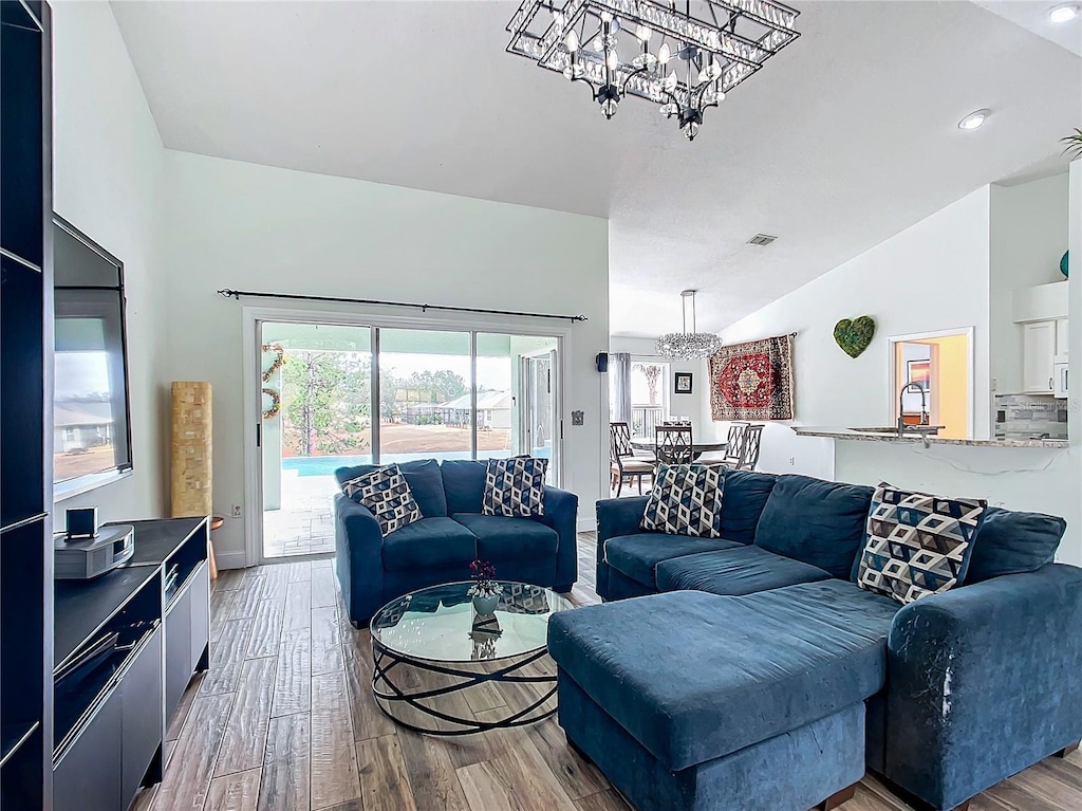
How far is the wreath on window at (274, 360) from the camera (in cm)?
453.5
